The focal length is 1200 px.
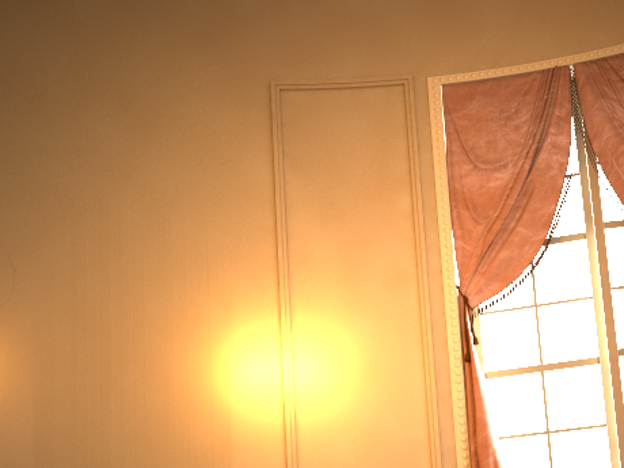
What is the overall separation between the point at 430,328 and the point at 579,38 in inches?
62.9

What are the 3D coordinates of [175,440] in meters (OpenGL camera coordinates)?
(-0.60, -0.92, -5.40)

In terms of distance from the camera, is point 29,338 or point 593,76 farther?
point 593,76

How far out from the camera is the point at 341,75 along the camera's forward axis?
6.06 m

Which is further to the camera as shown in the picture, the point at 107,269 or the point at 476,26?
the point at 476,26

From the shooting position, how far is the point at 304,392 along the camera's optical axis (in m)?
5.53

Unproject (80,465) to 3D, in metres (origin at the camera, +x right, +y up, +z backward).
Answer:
(-0.99, -1.00, -5.26)

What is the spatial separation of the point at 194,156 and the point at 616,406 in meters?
2.31

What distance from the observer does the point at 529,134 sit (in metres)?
5.77

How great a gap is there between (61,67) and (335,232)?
4.84 ft

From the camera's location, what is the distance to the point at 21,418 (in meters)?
5.24

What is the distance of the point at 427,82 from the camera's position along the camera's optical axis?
6.00m

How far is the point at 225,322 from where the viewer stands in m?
5.62

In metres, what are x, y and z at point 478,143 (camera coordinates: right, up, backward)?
(0.80, 0.44, -5.83)

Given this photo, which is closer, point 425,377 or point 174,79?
point 425,377

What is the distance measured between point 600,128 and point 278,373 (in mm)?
1900

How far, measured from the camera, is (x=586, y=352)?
557 centimetres

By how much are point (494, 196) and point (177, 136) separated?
5.03 ft

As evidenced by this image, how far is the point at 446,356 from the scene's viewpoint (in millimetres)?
5538

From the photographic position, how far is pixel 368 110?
5990 millimetres

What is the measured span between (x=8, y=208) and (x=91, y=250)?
1.29 feet
